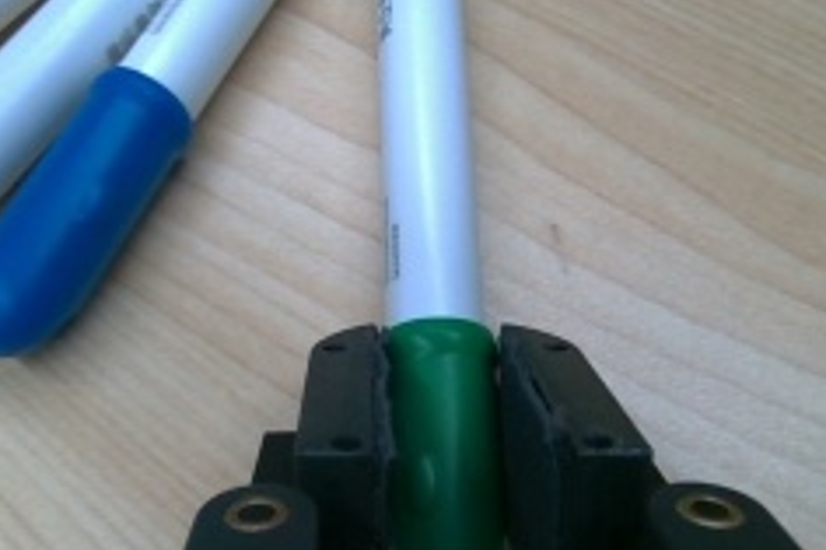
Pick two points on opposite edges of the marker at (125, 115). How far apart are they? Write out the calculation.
Physical size ≈ 1.6 cm
Opposite edges: (91, 93), (179, 150)
Apparent size = √((179 - 91)² + (150 - 93)²) = 105 px
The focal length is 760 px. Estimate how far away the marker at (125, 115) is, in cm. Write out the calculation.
Depth = focal length × physical size / apparent size = 760 × 1.6 / 105 = 11.6 cm
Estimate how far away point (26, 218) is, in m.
0.110
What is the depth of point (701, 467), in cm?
11.3
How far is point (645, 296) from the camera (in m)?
0.123
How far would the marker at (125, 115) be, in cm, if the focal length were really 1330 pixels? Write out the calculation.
Depth = focal length × physical size / apparent size = 1330 × 1.6 / 105 = 20.3 cm
